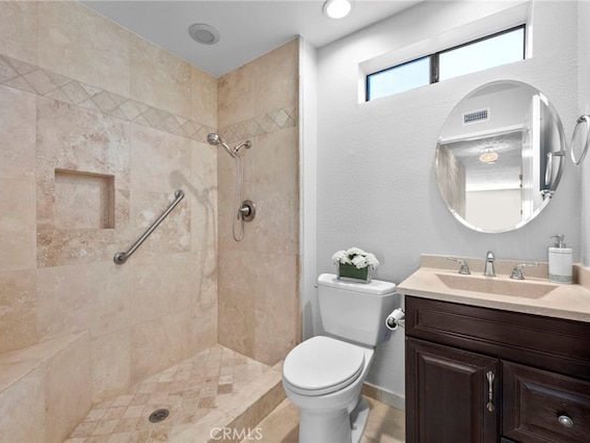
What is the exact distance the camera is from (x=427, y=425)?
111cm

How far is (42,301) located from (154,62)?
1.67 meters

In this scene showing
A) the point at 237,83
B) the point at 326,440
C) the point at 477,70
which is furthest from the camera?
the point at 237,83

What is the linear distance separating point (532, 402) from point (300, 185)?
4.84 ft

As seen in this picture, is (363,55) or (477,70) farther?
(363,55)

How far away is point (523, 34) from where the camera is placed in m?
1.47

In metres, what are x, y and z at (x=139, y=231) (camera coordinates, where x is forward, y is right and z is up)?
(1.83, -1.07, -0.07)

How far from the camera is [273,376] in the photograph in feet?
5.73

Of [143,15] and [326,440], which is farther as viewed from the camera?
[143,15]

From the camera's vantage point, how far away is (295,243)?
191 centimetres

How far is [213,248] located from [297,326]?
98 cm

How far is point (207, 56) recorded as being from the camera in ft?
6.73

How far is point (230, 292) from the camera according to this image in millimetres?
2266

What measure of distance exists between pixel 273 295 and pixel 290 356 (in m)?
0.62

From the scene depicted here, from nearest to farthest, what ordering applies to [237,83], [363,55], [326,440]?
[326,440] → [363,55] → [237,83]

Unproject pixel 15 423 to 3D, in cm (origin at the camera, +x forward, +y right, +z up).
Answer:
(107, -114, -82)

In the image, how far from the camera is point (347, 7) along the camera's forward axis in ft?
5.26

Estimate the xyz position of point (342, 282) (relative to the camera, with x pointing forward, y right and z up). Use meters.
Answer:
(1.62, 0.27, -0.36)

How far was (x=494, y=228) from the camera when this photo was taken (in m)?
1.43

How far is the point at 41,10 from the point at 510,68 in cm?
245

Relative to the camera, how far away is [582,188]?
1.25m

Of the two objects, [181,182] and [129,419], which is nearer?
[129,419]

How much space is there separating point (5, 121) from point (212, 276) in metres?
1.57
